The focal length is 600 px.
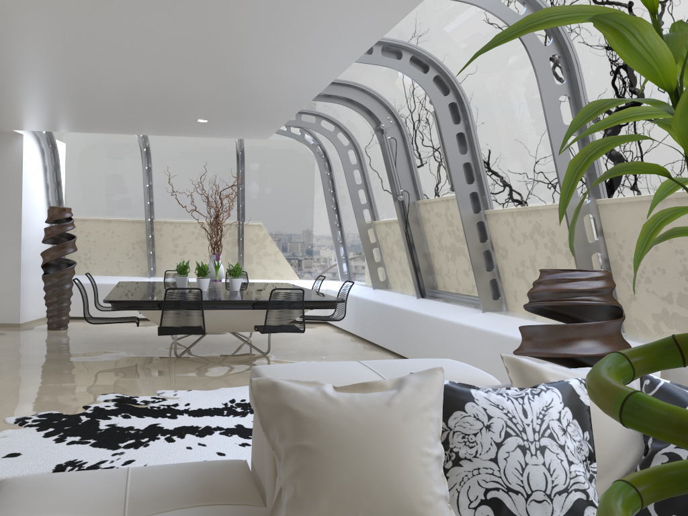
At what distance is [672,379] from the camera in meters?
2.27

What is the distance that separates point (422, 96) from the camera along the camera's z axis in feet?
20.9

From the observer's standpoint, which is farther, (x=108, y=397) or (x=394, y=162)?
(x=394, y=162)

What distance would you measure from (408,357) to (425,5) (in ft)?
12.8

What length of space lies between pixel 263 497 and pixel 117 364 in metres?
4.84

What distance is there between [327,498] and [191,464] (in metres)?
0.91

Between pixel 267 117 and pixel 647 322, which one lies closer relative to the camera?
pixel 647 322

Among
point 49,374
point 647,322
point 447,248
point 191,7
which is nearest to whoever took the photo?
point 191,7

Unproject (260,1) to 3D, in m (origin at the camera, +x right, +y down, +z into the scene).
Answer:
(-0.54, -1.65, 3.84)

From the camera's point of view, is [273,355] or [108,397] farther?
[273,355]

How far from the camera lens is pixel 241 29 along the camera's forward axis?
4342mm

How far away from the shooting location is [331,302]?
254 inches

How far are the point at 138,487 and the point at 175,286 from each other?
601 cm

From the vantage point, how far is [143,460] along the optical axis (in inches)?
142

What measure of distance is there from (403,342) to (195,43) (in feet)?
13.4

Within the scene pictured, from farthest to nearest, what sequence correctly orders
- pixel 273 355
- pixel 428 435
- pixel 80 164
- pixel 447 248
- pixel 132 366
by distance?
pixel 80 164, pixel 273 355, pixel 447 248, pixel 132 366, pixel 428 435

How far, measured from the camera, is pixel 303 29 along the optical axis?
4.31 meters

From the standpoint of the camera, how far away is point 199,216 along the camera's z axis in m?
10.3

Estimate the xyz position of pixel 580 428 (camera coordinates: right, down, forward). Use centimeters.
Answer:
(74, 54, 187)

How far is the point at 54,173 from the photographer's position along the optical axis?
9908mm

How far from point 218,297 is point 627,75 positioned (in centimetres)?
439

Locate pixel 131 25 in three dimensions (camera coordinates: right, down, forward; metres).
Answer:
(-1.54, -1.69, 4.32)

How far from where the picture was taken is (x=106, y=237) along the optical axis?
33.7 feet
